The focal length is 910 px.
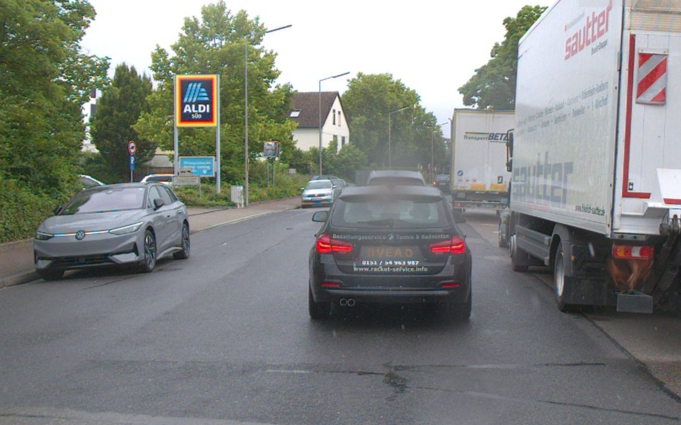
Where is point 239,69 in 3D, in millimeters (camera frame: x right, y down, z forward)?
(-6278, -8488, 56645)

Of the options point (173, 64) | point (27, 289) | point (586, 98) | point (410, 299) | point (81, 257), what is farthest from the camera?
point (173, 64)

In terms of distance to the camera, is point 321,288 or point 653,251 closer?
point 653,251

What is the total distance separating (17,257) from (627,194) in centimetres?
1368

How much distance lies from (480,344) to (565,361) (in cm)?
98

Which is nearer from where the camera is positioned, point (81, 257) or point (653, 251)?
point (653, 251)

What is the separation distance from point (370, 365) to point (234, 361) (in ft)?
5.38

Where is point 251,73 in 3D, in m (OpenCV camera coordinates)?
(-5.35, -7.99, 54.75)

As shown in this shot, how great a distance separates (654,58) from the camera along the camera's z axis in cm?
789

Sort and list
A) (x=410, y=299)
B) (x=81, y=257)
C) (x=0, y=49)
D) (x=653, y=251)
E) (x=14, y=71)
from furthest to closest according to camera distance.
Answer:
(x=14, y=71) → (x=0, y=49) → (x=81, y=257) → (x=410, y=299) → (x=653, y=251)

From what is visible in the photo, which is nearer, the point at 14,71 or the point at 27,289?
the point at 27,289

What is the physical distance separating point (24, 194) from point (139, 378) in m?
15.7

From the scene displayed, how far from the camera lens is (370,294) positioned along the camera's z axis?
9034 mm

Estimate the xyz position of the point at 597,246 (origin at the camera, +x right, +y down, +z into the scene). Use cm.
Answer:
(293, 37, 1026)

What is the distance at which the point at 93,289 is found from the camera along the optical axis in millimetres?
13176

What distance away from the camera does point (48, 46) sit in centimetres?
2310

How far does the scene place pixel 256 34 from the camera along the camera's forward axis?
185 feet

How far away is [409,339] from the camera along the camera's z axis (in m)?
8.94

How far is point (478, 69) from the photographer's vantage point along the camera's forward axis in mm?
63532

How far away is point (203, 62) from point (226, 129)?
466 cm

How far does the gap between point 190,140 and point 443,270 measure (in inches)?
1796

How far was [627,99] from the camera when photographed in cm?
790

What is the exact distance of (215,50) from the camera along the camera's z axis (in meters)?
55.3
